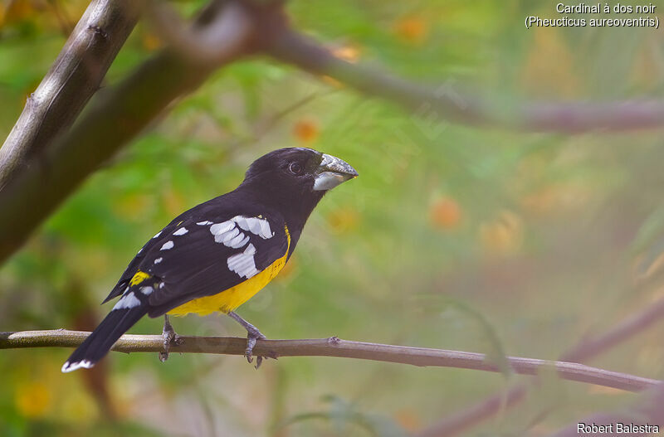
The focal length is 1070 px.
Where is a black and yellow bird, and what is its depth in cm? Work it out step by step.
Position in the image: (219, 250)
Endpoints: (62, 369), (336, 157)
Size in the image = √((336 - 62)² + (369 - 157)²) = 346 px
True size ≈ 19.8 cm
Depth = focal length · true size / size in the image = 1070 · 19.8 / 346 = 61.2 cm
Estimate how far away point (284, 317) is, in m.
0.78
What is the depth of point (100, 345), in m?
0.52
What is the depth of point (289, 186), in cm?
69.2
